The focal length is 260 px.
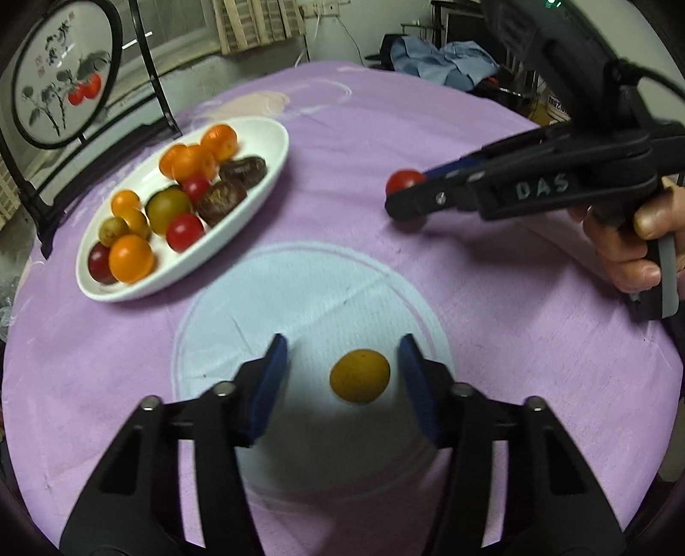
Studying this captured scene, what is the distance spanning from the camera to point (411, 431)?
0.104m

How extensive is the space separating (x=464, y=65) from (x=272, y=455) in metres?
1.221

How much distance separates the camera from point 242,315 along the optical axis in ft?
0.496

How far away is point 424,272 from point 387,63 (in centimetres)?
121.6

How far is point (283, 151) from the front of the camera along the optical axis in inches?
7.38

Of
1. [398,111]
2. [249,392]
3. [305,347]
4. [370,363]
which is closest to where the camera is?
[249,392]

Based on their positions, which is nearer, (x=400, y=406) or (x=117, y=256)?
(x=400, y=406)

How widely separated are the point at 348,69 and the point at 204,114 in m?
0.314

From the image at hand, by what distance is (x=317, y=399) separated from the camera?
119 mm

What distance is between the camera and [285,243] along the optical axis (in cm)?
18.0

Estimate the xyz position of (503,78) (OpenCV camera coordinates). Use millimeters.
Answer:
(626, -752, 671)

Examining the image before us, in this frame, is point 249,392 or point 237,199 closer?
point 249,392

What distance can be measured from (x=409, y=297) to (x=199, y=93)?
3.737 feet

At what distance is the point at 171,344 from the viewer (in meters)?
0.141

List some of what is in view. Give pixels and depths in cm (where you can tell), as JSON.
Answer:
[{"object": "small yellow fruit", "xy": [359, 375], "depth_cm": 10.4}, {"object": "tomato", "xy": [405, 180], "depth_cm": 14.9}, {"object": "black stand", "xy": [64, 72]}, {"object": "white oval plate", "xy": [274, 141], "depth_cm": 23.0}]

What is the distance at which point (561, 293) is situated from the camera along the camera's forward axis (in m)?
0.128

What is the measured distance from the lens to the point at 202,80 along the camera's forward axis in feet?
2.399

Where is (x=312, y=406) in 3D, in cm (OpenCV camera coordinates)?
(-1.5, 6.7, 11.7)
